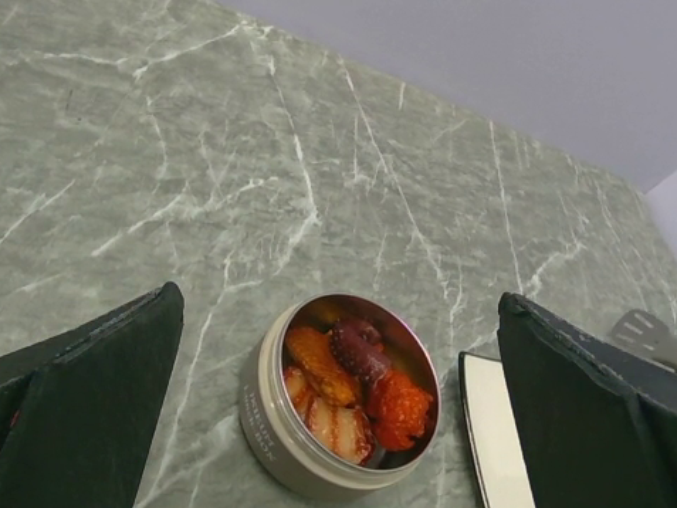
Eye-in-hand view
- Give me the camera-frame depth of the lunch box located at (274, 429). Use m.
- 0.288 m
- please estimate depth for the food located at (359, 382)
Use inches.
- 12.6 in
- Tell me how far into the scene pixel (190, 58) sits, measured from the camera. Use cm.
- 49.1 cm
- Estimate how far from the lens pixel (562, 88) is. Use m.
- 0.725 m
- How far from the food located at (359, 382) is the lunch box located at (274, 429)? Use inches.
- 2.3 in
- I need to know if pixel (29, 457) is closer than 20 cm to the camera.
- yes
